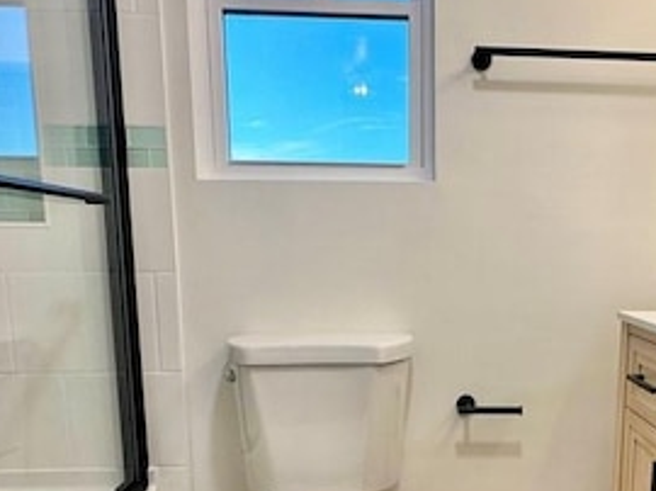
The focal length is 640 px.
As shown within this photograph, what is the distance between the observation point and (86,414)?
168 centimetres

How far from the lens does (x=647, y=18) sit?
5.28 ft

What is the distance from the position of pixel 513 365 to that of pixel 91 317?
3.53 ft

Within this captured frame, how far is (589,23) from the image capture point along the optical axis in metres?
1.62

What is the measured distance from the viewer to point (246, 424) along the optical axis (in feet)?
5.23

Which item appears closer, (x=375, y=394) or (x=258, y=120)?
(x=375, y=394)

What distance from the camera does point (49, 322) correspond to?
5.45 feet

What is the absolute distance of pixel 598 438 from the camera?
5.36 feet

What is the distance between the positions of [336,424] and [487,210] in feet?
2.20

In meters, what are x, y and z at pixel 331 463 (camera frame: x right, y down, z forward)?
(0.02, 0.54, 1.55)

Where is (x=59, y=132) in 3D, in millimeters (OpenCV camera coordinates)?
(-593, -240, 1701)

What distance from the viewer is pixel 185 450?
68.9 inches

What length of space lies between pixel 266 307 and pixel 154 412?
403mm

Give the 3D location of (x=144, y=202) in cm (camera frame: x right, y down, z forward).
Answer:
(-43, -9, 175)

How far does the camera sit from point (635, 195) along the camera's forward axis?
1.62 metres

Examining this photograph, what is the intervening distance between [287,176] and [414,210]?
335mm

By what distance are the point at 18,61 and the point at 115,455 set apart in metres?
0.95

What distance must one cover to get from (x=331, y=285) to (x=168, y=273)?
405mm

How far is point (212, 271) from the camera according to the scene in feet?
5.70
